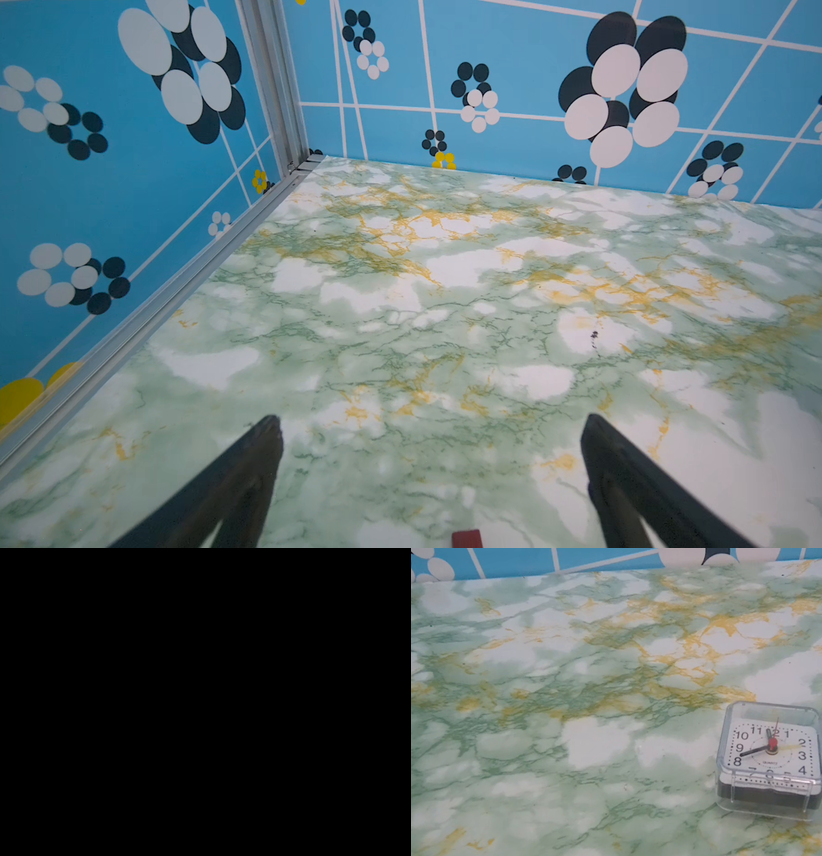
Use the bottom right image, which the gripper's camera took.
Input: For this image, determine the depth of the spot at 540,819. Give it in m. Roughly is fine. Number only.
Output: 0.20
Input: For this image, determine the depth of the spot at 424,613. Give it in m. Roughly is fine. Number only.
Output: 0.38
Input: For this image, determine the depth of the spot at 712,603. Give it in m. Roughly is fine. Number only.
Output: 0.33
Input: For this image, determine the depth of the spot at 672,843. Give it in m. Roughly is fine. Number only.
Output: 0.17
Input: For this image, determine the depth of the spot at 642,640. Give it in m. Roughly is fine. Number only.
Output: 0.30
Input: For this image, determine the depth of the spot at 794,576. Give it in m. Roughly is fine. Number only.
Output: 0.34
